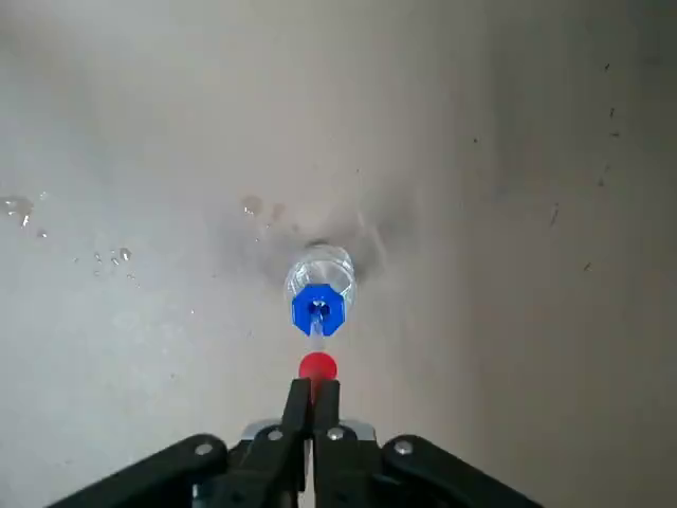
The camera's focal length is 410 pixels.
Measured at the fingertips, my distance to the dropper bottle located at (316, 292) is 117 mm.
